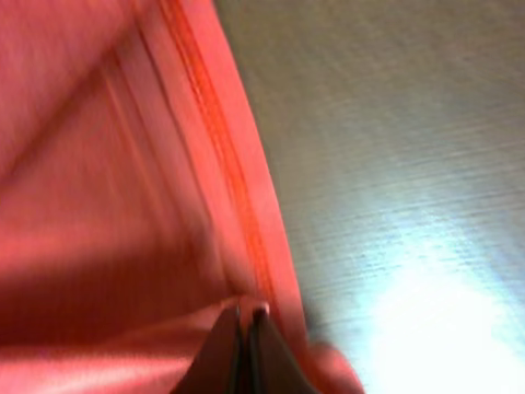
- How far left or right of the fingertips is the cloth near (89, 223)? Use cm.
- 5.1 cm to the left
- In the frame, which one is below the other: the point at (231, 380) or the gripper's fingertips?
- the point at (231, 380)
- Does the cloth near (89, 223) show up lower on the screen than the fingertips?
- no
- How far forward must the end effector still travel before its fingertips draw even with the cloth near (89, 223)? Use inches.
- about 1.2 in
